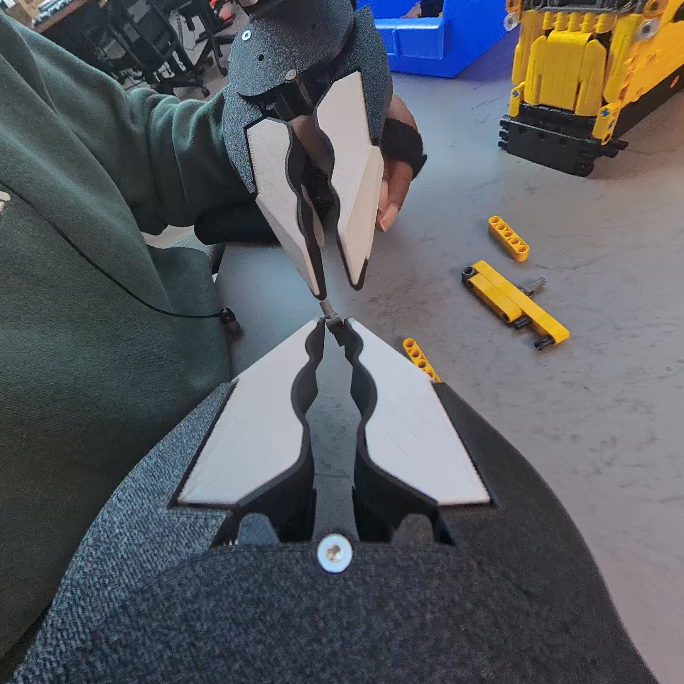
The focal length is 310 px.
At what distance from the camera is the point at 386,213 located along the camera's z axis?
0.188 metres

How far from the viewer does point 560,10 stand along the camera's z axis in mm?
181

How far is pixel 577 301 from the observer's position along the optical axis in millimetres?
179

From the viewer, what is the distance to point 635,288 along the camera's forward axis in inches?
6.75

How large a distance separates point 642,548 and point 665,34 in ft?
0.825

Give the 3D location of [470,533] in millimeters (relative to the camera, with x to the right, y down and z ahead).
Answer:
(24, 36, 57)

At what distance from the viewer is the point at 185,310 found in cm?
25.4

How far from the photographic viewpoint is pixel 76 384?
0.148m

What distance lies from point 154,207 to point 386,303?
0.304 metres

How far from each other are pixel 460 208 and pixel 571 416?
168 mm

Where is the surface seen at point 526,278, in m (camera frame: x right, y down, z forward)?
(0.114, -0.039, 0.196)

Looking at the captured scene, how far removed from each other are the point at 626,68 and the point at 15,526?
0.369 m

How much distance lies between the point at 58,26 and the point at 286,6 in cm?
370.9

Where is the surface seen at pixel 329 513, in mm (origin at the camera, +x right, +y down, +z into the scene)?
(-7, 93, 165)

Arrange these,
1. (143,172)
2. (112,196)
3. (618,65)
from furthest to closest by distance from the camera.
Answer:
(143,172) → (112,196) → (618,65)

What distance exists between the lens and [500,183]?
0.243m

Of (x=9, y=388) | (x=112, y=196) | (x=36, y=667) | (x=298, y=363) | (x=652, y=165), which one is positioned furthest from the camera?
(x=112, y=196)

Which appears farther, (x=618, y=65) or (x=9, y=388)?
(x=618, y=65)

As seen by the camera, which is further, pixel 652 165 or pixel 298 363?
pixel 652 165

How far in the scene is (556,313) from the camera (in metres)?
0.179

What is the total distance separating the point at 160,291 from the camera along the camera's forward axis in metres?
0.225
